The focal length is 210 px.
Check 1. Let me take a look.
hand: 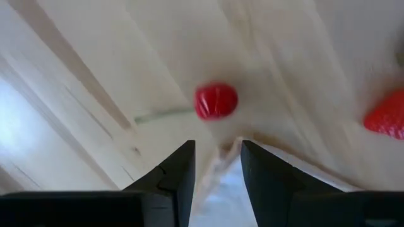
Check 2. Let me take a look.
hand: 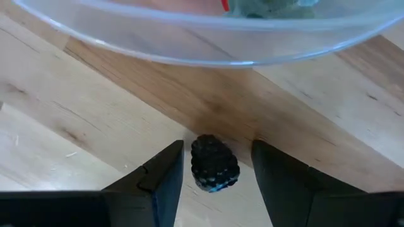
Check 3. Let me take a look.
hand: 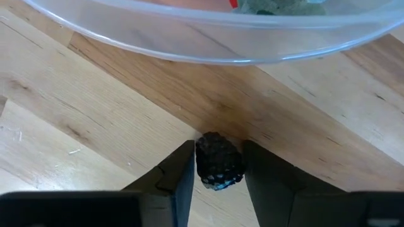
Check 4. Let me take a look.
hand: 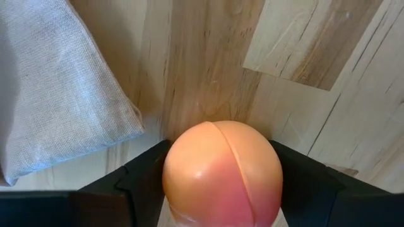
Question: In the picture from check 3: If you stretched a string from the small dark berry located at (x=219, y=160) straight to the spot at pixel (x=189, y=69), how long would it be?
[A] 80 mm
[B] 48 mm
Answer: [B] 48 mm

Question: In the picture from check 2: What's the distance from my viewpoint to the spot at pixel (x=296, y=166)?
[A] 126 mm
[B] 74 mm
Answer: [B] 74 mm

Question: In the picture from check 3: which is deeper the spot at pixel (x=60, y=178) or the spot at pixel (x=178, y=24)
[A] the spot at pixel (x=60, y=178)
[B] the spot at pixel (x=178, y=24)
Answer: [A] the spot at pixel (x=60, y=178)

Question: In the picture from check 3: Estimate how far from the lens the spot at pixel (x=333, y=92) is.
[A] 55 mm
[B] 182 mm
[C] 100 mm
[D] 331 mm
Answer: [C] 100 mm

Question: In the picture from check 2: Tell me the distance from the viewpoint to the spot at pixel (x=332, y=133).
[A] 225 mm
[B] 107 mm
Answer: [B] 107 mm

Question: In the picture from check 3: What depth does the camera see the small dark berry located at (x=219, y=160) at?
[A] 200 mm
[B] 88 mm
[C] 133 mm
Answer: [B] 88 mm

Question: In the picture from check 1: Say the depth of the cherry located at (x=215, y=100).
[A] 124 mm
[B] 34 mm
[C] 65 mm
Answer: [A] 124 mm

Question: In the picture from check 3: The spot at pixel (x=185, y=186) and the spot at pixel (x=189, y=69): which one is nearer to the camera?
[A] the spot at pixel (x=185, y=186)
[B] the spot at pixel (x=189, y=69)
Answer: [A] the spot at pixel (x=185, y=186)

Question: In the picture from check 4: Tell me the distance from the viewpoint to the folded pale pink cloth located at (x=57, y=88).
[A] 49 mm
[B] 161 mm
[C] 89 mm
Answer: [C] 89 mm

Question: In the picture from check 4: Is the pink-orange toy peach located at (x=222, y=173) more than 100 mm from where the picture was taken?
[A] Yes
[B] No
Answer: [B] No

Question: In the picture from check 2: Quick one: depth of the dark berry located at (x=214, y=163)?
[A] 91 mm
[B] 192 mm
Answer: [A] 91 mm

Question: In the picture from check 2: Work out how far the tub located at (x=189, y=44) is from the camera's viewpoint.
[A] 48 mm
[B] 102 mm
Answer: [B] 102 mm

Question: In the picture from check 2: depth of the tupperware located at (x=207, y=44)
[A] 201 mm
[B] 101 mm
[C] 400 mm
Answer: [B] 101 mm

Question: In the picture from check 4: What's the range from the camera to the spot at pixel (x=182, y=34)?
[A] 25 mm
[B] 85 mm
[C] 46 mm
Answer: [B] 85 mm

